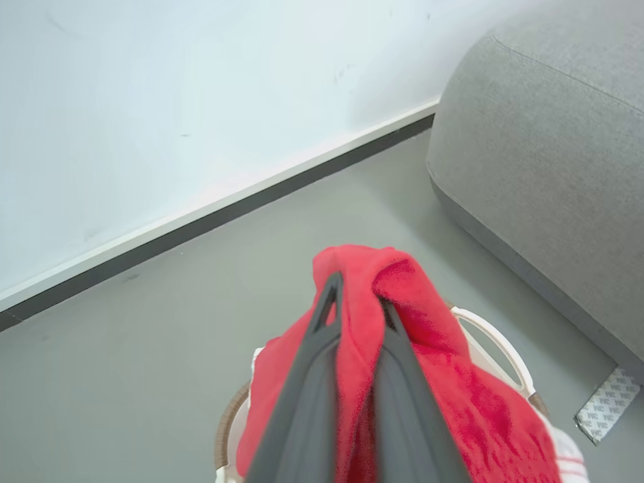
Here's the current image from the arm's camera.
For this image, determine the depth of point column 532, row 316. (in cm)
Roughly 50.6 cm

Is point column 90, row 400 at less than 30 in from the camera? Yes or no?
Yes

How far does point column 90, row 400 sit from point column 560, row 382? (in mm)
Roughly 709 mm

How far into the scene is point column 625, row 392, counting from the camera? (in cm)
Roughly 42.7 cm

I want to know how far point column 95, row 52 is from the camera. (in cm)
Roughly 40.9 cm

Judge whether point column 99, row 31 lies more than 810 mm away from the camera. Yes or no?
No

